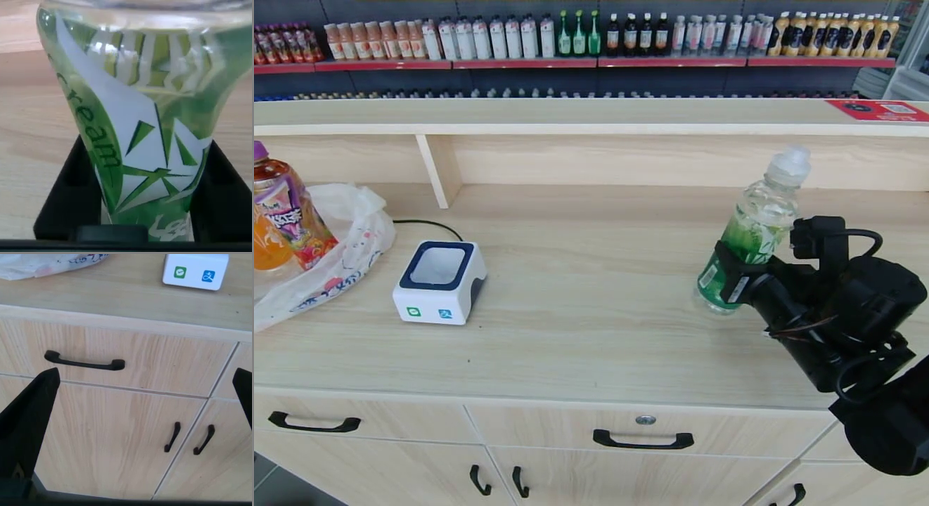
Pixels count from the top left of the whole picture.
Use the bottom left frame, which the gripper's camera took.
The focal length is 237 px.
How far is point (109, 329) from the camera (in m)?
0.327
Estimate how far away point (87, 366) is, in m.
0.364
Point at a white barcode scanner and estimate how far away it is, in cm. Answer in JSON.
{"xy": [196, 270], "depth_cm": 36.4}
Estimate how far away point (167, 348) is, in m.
0.344
